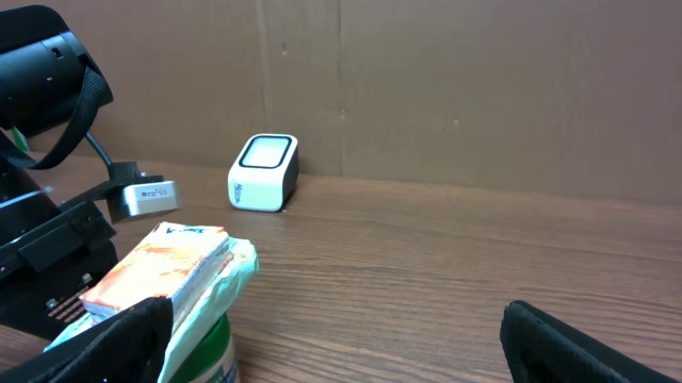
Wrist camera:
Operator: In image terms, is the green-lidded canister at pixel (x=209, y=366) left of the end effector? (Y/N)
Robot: Y.
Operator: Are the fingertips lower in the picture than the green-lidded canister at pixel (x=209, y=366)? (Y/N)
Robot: N.
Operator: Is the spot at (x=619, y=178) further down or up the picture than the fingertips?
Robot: Up.
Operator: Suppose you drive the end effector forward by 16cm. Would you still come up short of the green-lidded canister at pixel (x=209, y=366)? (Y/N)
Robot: N.
